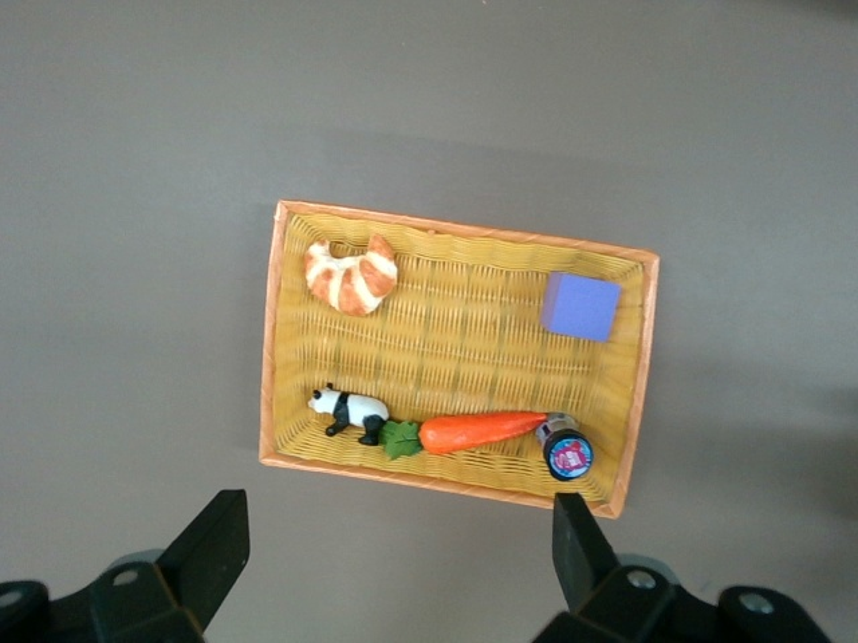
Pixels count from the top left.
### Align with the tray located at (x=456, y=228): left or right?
Right.

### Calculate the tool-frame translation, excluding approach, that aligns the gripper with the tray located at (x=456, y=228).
1.3 in to the right and 5.1 in up.

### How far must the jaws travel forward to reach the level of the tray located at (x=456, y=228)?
Approximately 14.8 in.

